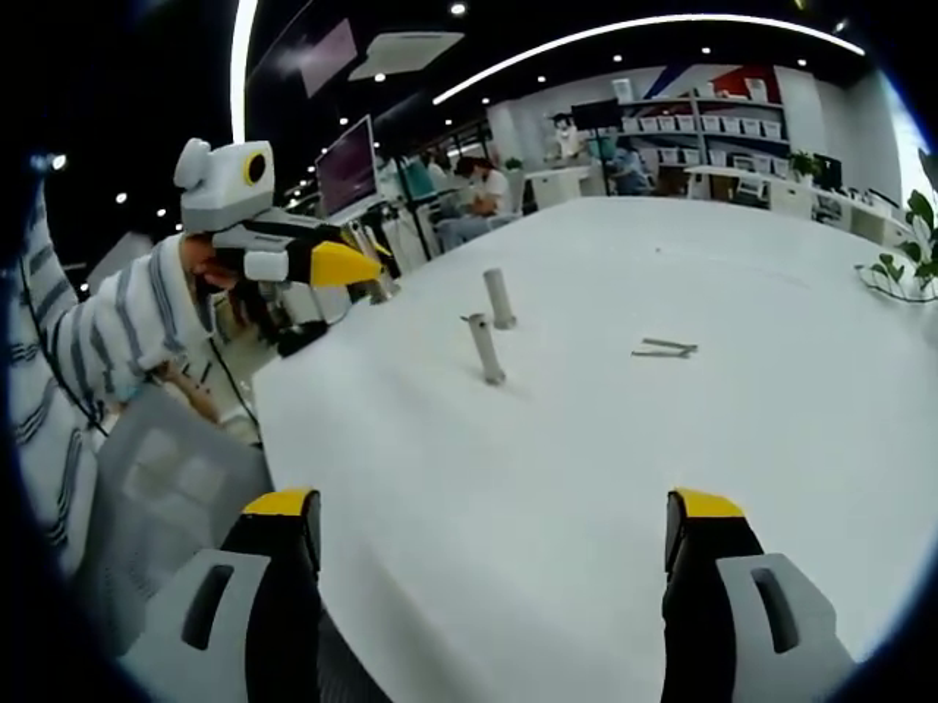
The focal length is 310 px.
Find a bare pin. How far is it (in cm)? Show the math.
Position in the image: (500, 298)
Opposite edges: (492, 268), (506, 328)
Apparent span = √((506 − 492)² + (328 − 268)²) = 62 px
Real span ≈ 6.8 cm
Depth = focal length × real span / apparent span = 310 × 6.8 / 62 = 34.0 cm
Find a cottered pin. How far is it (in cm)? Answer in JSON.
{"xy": [485, 350], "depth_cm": 24.9}
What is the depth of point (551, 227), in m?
0.69
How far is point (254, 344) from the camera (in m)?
3.27
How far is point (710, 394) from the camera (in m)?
0.18
